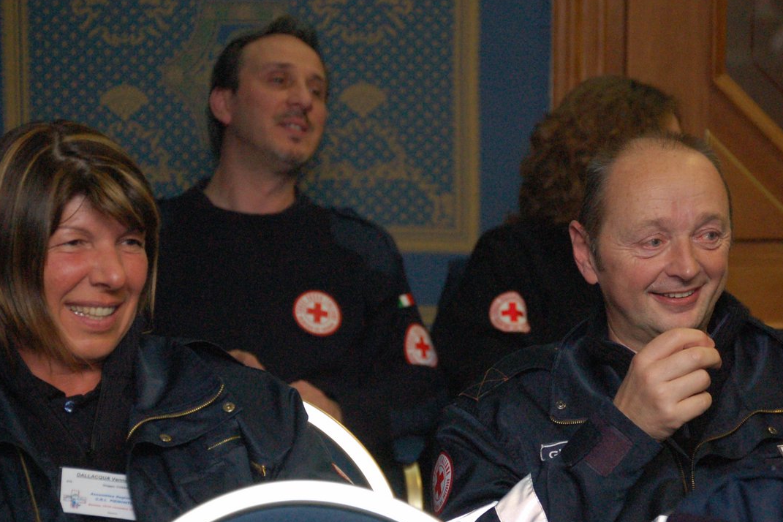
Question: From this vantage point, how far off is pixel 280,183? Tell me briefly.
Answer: I'd estimate 8.4 ft.

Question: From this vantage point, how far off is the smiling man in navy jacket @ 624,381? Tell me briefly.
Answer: I'd estimate 5.3 ft.

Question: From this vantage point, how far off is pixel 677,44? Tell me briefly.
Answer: I'd estimate 9.1 ft.

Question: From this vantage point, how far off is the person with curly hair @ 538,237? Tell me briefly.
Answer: I'd estimate 7.9 ft.

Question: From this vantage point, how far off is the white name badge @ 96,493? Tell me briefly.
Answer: I'd estimate 5.5 ft.

